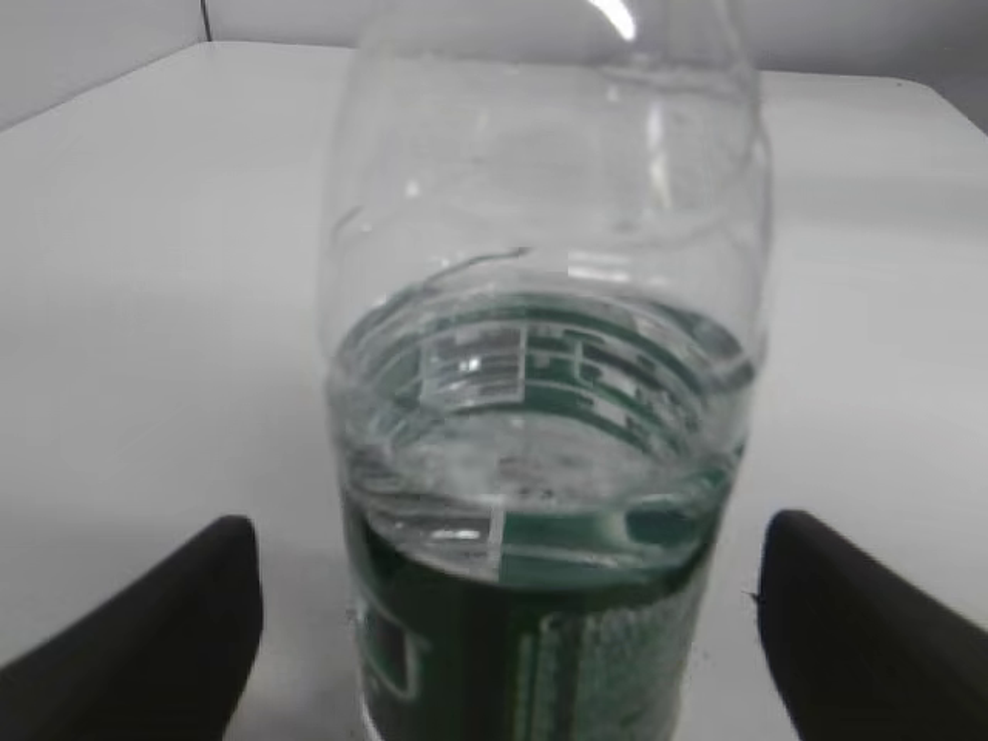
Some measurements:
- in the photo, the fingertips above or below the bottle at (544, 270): Below.
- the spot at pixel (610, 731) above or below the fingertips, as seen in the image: Below.
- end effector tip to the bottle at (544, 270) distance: 0.208 metres.
